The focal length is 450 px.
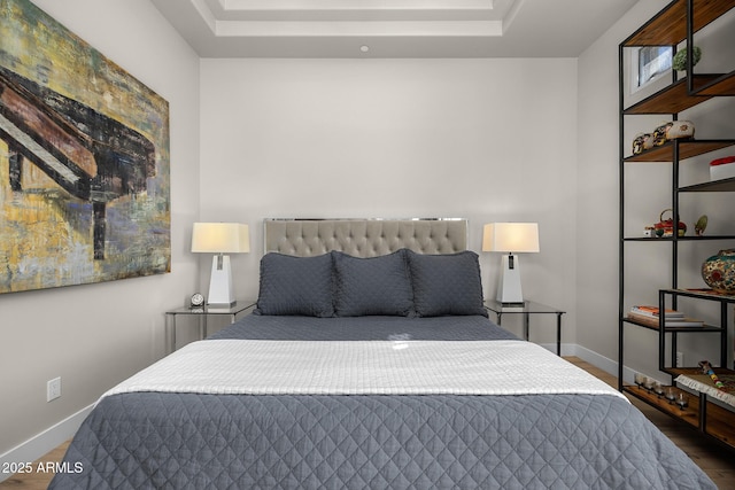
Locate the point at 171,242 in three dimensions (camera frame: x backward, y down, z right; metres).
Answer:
(-3.55, -0.02, -1.54)

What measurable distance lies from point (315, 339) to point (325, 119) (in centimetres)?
237

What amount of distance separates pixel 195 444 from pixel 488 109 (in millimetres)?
3685

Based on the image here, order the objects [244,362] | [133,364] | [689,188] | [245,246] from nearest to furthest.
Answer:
[244,362]
[689,188]
[133,364]
[245,246]

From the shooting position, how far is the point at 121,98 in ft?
9.16

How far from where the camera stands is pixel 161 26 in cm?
335

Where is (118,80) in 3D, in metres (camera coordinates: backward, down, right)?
(-2.76, -1.00, -1.52)

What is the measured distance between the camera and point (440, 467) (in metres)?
1.32

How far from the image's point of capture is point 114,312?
2797 millimetres

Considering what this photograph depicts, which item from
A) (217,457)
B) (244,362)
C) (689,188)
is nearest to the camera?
(217,457)

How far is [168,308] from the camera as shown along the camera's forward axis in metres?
3.51

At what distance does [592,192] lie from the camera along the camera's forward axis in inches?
152

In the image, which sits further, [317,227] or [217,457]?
[317,227]

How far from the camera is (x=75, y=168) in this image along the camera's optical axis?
7.72ft

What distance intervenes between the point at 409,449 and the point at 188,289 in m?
3.03

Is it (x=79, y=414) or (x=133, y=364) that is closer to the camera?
(x=79, y=414)

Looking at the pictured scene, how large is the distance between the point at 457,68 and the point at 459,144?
69 cm

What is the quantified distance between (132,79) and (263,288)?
1603 mm

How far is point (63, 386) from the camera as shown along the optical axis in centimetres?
238

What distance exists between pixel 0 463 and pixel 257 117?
3.05m

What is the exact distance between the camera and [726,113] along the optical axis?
2.52m

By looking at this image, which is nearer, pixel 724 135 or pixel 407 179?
pixel 724 135

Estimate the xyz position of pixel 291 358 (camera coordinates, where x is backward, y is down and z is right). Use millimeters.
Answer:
(-1895, 476, -320)
